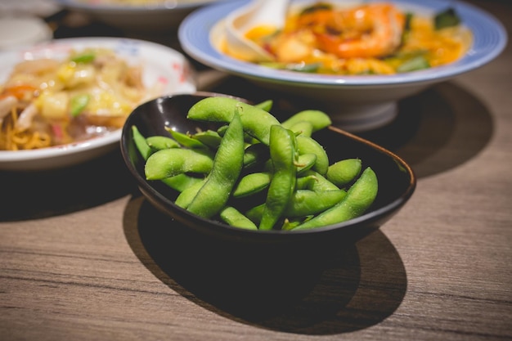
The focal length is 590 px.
- Distance between the pile of edamame at column 257, row 168 and the bowl rim at column 265, row 234 please
- approx. 0.056 metres
- If you measured from the camera, how much farther would point column 31, row 264 be than the bowl rim at column 265, row 234?
- approx. 0.059 metres
- Could you estimate how far the pile of edamame is from the camera?
- approx. 0.303 metres
- depth of the green soybean pod at column 222, row 172
- approx. 0.286 metres
- How far away from the viewer does point column 163, row 165 sit?
- approx. 0.292 metres
- Find the distance between point column 220, row 293 and the camera.
- approx. 0.294 metres
